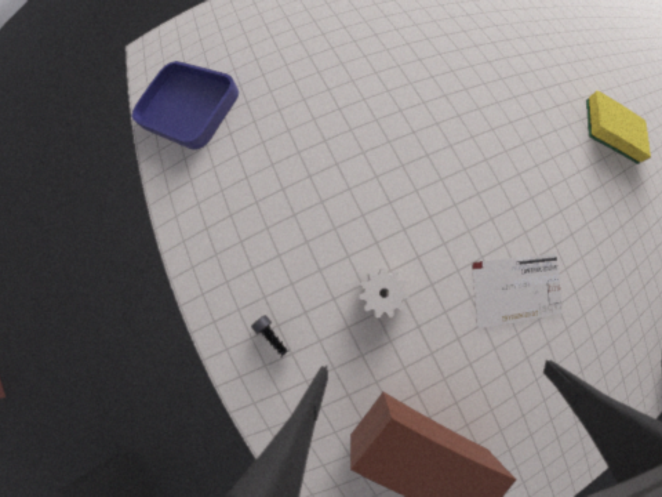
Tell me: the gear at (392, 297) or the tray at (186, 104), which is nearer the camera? gear
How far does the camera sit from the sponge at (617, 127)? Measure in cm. 22.2
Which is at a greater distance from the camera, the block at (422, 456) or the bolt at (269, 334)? bolt
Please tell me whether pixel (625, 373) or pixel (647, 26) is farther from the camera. pixel (647, 26)
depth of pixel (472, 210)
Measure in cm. 24.5
